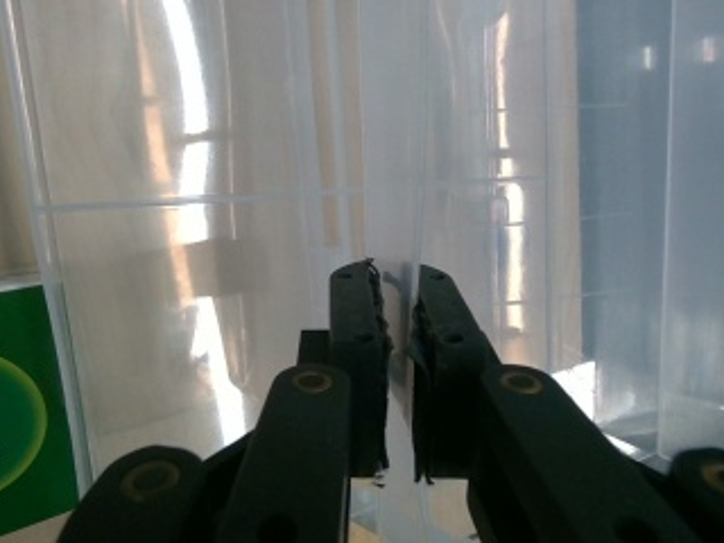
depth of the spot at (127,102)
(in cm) 24.1 cm
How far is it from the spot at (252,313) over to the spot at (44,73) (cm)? 15.7 cm
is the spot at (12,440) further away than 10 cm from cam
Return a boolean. True
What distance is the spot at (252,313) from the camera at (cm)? 28.5 cm
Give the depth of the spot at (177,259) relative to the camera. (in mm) 261 mm
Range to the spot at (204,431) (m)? 0.277 m
